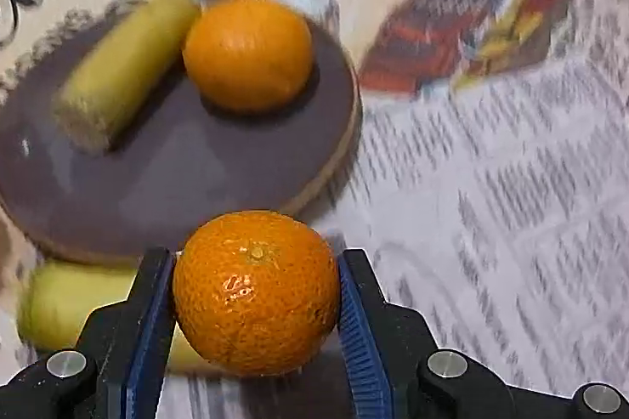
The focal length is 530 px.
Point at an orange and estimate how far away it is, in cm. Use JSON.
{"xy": [250, 53], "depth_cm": 24.4}
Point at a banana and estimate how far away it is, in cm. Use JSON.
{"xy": [131, 65], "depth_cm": 26.8}
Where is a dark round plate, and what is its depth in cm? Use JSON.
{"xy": [182, 179], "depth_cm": 24.8}
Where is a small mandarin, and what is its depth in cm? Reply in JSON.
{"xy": [257, 298], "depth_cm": 10.0}
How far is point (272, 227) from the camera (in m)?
0.112
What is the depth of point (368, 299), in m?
0.097
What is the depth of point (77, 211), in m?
0.237
